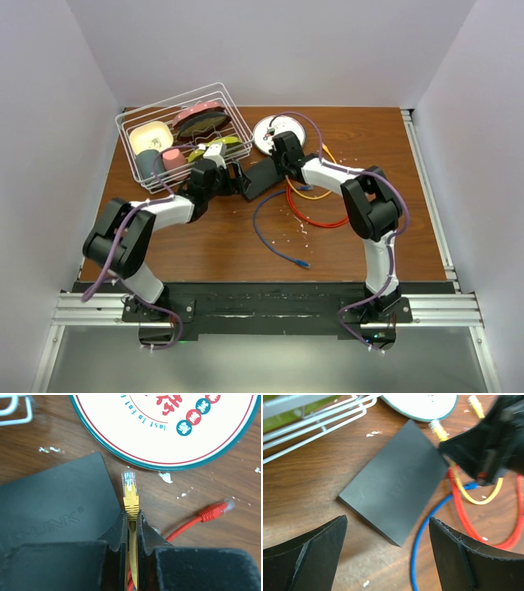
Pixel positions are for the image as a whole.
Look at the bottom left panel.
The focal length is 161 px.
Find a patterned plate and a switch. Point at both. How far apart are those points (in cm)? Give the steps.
Patterned plate: pixel (114, 423), depth ≈ 16.2 cm
Switch: pixel (53, 501), depth ≈ 14.7 cm
Difference in the image plane ≈ 9.5 cm
Depth difference = 16.2 - 14.7 = 1.5 cm
Distance = √(difference in the image plane² + depth difference²) = √(9.5² + 1.5²) = 9.6 cm
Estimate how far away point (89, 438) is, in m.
0.172
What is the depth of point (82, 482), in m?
0.148
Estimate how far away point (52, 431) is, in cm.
16.8
